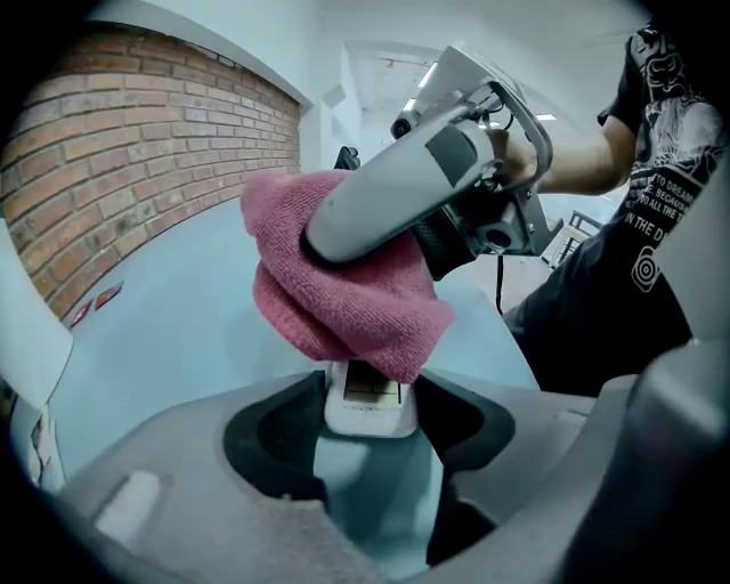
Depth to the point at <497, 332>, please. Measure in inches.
About 5.6 inches from the camera.
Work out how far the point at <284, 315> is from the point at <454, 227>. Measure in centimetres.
13.5 centimetres or so.
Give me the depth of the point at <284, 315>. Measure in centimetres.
It's 7.6 centimetres away.
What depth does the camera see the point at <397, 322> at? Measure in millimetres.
The camera is 71 millimetres from the point at <397, 322>.
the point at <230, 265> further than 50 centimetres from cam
no
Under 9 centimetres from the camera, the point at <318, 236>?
yes
